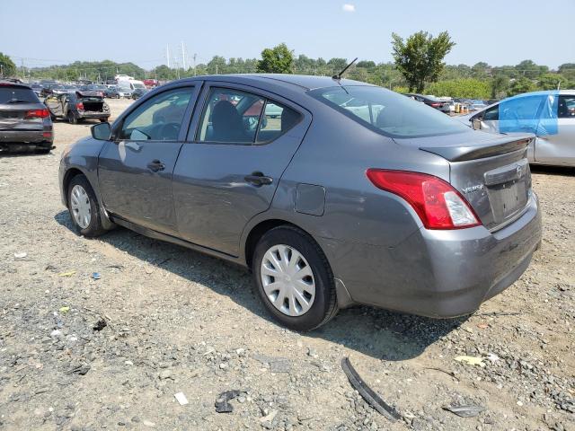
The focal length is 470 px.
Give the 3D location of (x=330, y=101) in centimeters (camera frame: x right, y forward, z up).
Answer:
(29, 319, 77)

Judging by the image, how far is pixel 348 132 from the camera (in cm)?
291

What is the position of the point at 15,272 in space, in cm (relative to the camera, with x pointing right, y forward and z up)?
(-246, 430, -52)

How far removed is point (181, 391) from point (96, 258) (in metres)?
2.45

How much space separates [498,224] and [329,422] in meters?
1.48

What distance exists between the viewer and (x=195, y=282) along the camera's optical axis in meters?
4.07

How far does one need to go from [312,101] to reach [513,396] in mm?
2126

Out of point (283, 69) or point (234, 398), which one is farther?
point (283, 69)

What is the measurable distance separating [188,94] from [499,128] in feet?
24.4

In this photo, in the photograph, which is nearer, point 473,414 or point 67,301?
point 473,414

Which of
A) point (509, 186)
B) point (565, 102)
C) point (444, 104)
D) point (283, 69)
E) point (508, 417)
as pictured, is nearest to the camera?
point (508, 417)

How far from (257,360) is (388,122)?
69.8 inches

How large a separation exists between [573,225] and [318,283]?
4095 millimetres

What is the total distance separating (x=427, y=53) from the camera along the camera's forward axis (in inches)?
1654

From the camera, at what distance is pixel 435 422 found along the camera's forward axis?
242 cm

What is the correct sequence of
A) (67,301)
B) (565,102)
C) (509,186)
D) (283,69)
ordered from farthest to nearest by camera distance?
(283,69)
(565,102)
(67,301)
(509,186)

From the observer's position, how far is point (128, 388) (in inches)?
105

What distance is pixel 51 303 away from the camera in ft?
12.0

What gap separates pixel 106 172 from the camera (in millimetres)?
4574

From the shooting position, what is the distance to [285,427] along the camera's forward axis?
2.38 metres

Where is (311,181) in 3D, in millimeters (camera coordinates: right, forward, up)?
(146, 2914, 207)

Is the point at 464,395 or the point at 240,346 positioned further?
the point at 240,346

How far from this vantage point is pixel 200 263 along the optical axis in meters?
4.50
